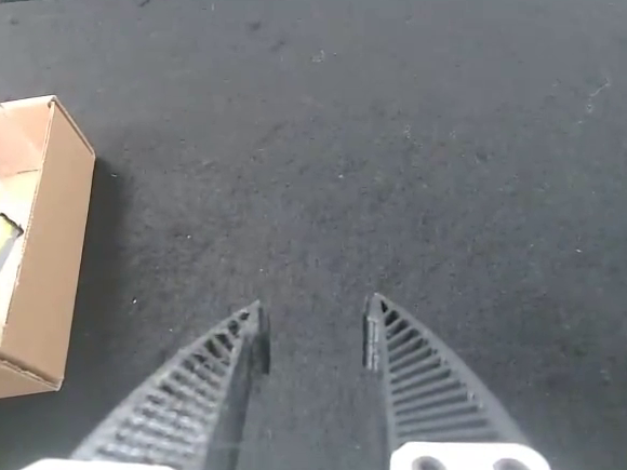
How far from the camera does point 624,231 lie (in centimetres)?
23.8

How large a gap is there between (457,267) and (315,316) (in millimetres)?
73

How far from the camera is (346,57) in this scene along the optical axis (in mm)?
320

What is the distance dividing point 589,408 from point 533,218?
9.1 centimetres

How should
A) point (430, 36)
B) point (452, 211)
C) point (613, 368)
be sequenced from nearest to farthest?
1. point (613, 368)
2. point (452, 211)
3. point (430, 36)

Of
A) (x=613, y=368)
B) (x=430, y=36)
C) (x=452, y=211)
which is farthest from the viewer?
(x=430, y=36)

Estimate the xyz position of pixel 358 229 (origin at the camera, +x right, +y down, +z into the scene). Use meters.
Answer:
(0.023, -0.003, 0.257)

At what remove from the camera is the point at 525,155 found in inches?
10.49

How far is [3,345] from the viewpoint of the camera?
0.20 meters

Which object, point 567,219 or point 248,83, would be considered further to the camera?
point 248,83

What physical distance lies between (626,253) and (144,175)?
25.9 cm

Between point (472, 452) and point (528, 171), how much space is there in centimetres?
21.1

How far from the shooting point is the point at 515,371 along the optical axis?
0.21m

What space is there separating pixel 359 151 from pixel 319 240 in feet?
0.20

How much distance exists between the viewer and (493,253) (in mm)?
241

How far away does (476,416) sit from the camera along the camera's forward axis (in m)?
0.09

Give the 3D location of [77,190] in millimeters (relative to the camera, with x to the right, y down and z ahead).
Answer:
(-132, -25, 273)

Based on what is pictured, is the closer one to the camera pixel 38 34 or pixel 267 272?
pixel 267 272

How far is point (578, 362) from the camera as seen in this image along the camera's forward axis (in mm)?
211

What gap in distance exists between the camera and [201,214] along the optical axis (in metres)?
0.27

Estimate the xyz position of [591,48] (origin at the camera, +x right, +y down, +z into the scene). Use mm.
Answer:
(166, -112, 297)

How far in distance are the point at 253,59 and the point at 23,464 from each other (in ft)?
0.87

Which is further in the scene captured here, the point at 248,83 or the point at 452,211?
the point at 248,83
